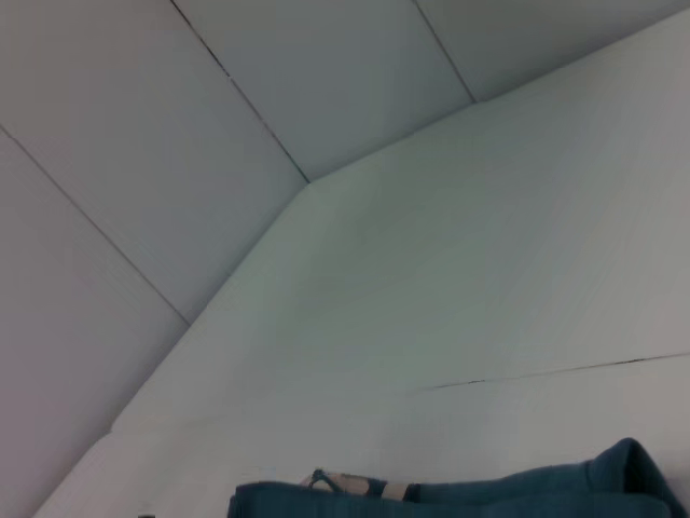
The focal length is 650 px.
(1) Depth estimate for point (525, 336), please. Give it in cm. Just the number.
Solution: 48.0
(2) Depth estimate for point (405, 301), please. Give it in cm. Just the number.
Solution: 63.6
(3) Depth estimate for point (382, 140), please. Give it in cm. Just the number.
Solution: 110.6
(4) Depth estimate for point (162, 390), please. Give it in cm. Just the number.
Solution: 86.8
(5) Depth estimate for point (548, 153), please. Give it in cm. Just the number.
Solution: 70.0
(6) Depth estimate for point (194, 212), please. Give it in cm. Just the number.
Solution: 107.9
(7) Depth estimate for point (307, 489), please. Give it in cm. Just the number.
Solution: 47.3
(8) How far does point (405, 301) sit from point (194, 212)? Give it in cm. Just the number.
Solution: 55.5
